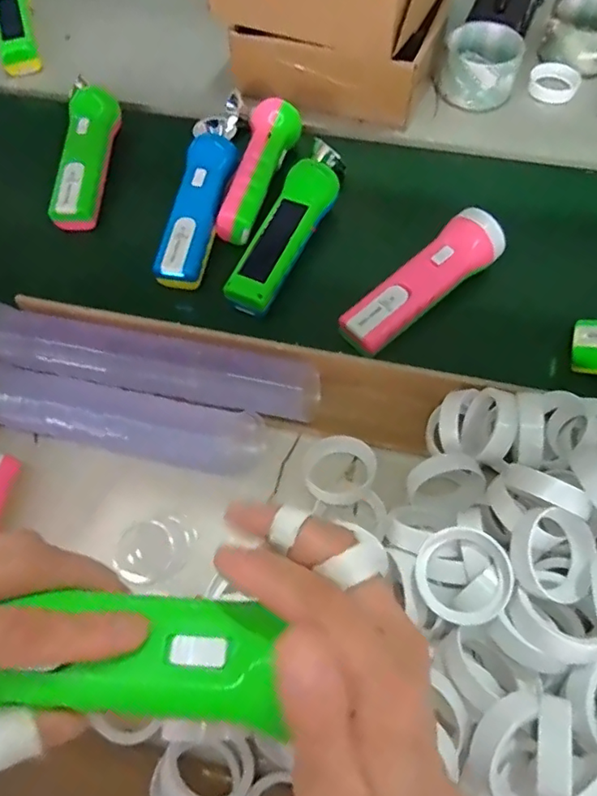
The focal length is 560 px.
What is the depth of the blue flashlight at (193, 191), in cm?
54.8
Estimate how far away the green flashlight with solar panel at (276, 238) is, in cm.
52.8
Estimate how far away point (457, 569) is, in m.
0.326
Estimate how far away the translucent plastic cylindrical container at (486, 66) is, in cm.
61.9
